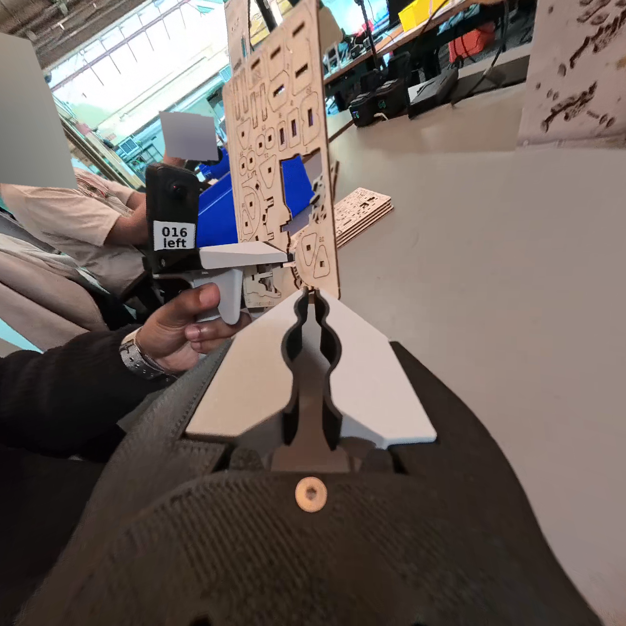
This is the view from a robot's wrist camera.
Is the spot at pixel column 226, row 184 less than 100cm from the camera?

Yes

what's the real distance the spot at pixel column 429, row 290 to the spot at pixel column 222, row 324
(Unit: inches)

They're about 7.1in apart.

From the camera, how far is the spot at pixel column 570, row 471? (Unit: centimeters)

The camera is 11.5cm from the spot at pixel column 570, row 471.

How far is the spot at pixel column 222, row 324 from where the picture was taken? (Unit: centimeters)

Somewhere near 23.0cm.

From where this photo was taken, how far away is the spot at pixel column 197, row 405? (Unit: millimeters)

Roughly 71mm.

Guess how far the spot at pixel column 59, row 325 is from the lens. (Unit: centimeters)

It's roughly 83.3cm from the lens.

